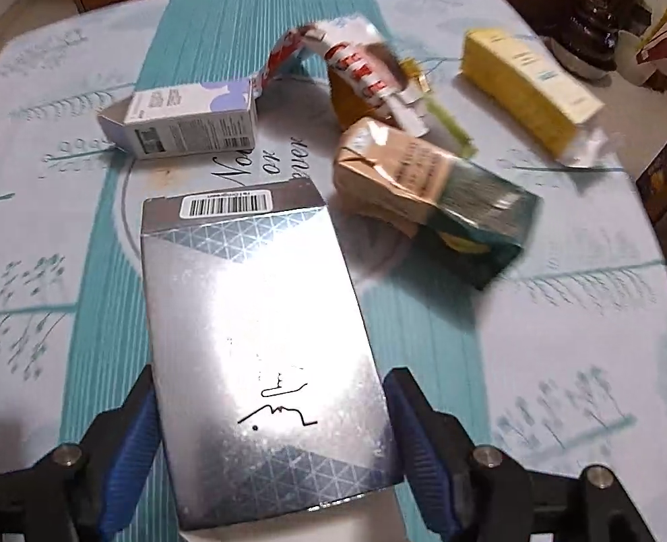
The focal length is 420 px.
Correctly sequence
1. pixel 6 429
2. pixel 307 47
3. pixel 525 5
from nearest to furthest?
pixel 6 429 < pixel 307 47 < pixel 525 5

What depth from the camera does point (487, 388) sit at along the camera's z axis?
0.639ft

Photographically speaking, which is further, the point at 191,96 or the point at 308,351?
the point at 191,96

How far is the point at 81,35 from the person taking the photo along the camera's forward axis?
0.34 metres

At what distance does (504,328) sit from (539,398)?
4.3 centimetres

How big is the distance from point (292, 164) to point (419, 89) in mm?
96

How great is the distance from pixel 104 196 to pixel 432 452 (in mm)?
246

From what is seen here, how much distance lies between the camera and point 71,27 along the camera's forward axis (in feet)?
1.14

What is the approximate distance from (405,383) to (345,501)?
1.39 inches

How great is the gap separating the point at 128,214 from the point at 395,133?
0.17 metres

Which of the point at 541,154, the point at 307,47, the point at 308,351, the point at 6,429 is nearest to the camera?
the point at 308,351

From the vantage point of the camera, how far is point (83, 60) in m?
0.31

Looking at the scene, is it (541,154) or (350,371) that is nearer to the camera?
(350,371)

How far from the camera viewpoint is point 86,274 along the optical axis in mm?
211

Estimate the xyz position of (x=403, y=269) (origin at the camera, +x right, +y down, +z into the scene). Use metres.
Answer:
(0.038, 0.000, 0.222)

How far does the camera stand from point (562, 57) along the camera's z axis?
137.3 centimetres

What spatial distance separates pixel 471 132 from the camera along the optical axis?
274 millimetres

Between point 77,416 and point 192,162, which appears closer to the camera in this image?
point 77,416

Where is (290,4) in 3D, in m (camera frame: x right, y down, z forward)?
(-0.035, -0.266, 0.351)

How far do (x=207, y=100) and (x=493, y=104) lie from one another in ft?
0.70

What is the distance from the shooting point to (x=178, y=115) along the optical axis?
22.6 centimetres

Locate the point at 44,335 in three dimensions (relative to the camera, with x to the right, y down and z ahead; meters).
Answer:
(-0.164, 0.038, 0.192)

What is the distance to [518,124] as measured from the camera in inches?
11.11
